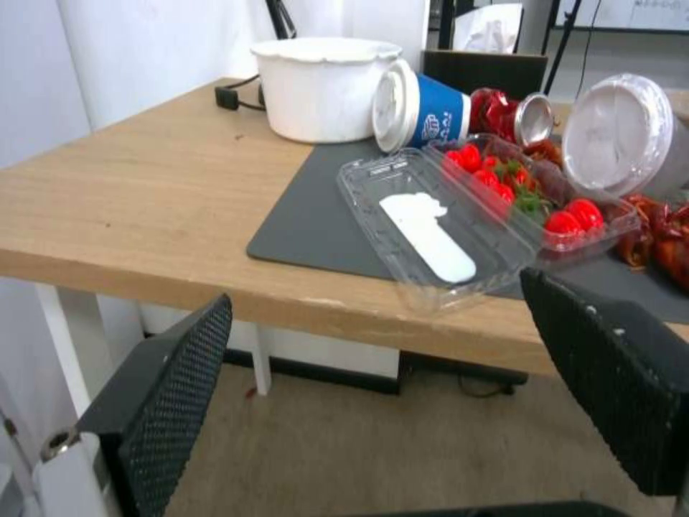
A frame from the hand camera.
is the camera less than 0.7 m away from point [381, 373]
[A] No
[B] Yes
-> [A]
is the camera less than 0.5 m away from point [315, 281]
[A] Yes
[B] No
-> [A]
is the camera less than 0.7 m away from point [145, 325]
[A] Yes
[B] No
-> [B]
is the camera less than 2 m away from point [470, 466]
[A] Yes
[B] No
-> [A]
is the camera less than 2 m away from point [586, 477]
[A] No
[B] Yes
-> [B]
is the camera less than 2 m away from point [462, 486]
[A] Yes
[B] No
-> [A]
